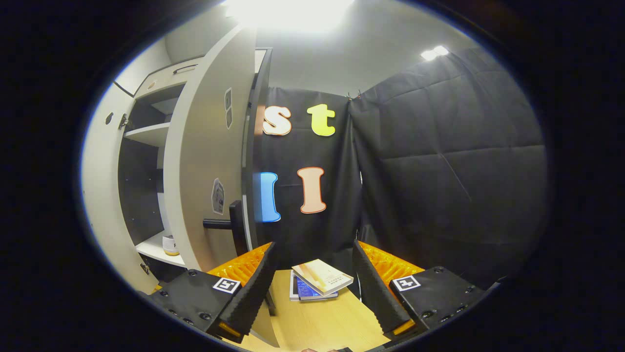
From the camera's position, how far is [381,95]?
0.778m

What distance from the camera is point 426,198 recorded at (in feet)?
1.671

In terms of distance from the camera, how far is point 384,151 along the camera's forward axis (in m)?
0.749

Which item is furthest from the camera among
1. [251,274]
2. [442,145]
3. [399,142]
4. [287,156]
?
[287,156]

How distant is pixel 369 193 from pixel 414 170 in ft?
1.119

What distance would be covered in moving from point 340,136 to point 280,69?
0.851 meters

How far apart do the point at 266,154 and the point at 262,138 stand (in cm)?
11.0

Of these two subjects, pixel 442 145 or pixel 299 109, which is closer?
pixel 442 145

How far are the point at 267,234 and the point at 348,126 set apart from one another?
96.0 cm

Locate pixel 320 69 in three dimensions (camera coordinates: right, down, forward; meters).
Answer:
(0.062, -1.077, 1.042)

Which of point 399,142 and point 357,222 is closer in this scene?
point 399,142

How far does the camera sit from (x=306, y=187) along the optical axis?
886 millimetres

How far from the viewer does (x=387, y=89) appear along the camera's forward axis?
727 millimetres

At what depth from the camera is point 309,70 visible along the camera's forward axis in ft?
3.409

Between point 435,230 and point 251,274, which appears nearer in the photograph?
point 251,274

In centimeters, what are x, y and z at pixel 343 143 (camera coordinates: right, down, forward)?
(20.3, -28.2, 103.2)

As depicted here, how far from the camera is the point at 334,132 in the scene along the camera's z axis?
3.334 feet

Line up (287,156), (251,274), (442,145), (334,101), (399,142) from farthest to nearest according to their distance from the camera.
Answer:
1. (334,101)
2. (287,156)
3. (399,142)
4. (442,145)
5. (251,274)

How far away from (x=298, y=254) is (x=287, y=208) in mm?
332

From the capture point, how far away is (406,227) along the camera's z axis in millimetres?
603

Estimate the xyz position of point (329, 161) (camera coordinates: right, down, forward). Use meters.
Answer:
(0.100, -0.130, 0.967)

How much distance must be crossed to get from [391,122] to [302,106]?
0.609 metres

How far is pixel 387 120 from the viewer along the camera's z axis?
2.403ft
